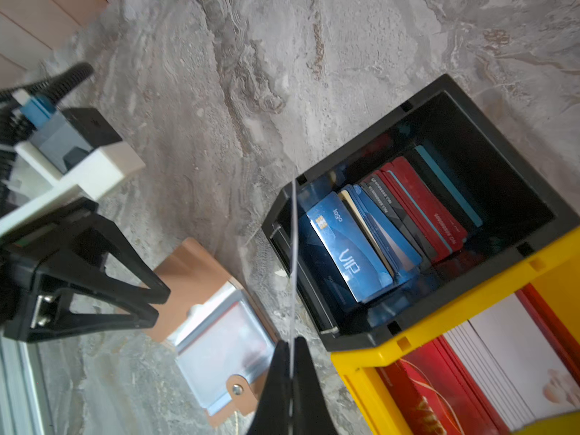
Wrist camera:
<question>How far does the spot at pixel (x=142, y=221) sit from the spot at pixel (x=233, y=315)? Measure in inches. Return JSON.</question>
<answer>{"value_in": 6.5}</answer>
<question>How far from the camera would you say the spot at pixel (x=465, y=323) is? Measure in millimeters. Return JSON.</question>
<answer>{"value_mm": 197}</answer>
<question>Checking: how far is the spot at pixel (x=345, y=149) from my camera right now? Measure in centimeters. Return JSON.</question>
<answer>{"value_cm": 17.9}</answer>
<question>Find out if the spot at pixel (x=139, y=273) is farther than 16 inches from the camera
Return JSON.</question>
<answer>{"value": false}</answer>
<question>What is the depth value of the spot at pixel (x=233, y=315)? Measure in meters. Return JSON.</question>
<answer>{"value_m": 0.250}</answer>
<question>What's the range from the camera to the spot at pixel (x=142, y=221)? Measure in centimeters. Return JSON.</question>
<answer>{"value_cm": 30.5}</answer>
